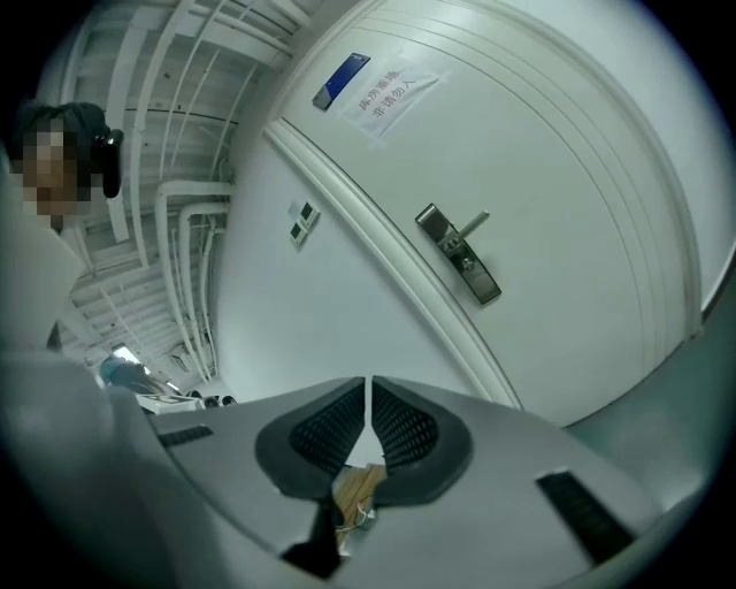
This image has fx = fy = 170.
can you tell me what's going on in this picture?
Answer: a gripper camera is looking at a closed white door with a metal handle, with a person off to the left under a ceiling of exposed pipes.
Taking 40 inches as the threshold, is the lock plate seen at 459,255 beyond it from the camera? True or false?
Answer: false
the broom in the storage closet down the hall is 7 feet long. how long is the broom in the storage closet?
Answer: 7 feet
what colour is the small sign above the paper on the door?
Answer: dark blue
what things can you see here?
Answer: a door with a metal handle, a paper notice, a blue sign, wall switches, ceiling pipes, a person and the gripper's jaws.
